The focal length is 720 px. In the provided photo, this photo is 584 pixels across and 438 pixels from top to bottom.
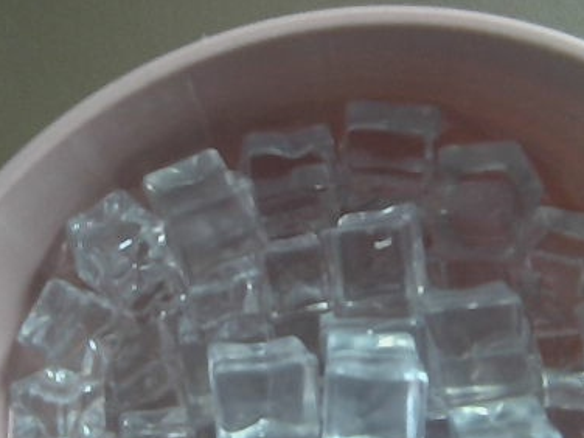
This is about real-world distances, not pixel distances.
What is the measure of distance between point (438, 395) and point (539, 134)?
0.217ft

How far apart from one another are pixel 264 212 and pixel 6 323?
2.70 inches

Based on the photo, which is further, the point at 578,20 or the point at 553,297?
the point at 578,20

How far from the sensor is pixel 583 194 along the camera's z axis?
18.1 cm

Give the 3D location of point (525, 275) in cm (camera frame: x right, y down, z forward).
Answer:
(5.8, 1.4, 18.4)

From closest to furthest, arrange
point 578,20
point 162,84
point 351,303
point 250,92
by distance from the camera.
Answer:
point 162,84
point 250,92
point 351,303
point 578,20

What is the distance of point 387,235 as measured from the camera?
180 mm

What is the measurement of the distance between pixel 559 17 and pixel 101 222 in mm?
158

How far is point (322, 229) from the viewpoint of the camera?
182mm

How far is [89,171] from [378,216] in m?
0.072

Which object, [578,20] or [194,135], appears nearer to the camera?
[194,135]

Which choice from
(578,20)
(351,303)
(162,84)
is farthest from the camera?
(578,20)

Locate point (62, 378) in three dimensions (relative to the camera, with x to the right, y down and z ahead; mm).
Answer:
(-58, 41, 180)

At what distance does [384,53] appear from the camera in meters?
0.145

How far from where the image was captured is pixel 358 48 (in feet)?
0.467

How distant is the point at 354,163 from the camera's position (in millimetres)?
182

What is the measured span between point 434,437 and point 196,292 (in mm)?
67

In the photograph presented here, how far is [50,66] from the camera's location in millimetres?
225

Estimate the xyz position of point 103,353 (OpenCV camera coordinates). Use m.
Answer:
(-0.048, 0.034, 0.181)

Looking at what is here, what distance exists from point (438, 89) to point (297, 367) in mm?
74

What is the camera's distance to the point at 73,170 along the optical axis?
14.7 centimetres

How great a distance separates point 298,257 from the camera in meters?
0.180
